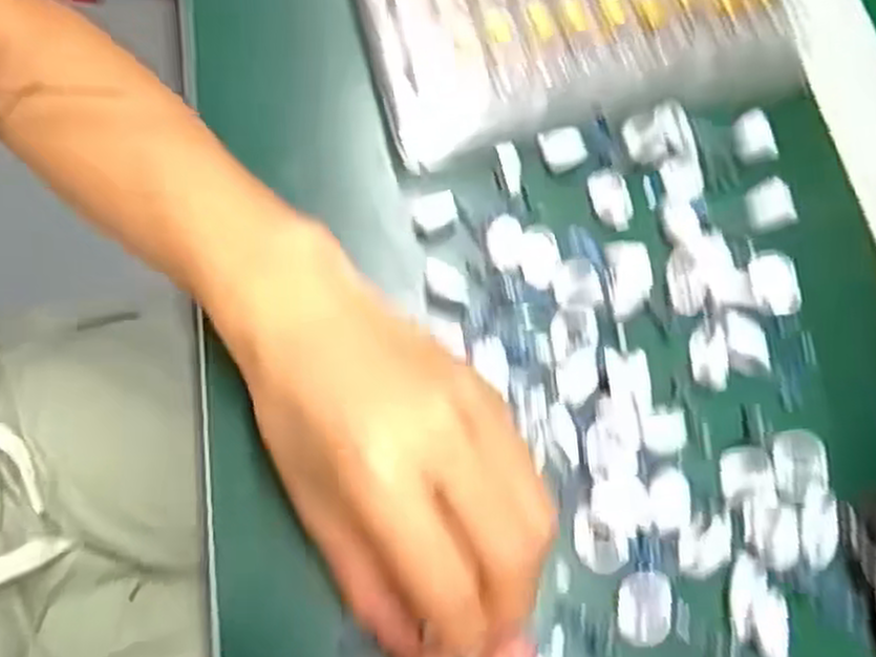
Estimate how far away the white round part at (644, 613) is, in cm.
29.9
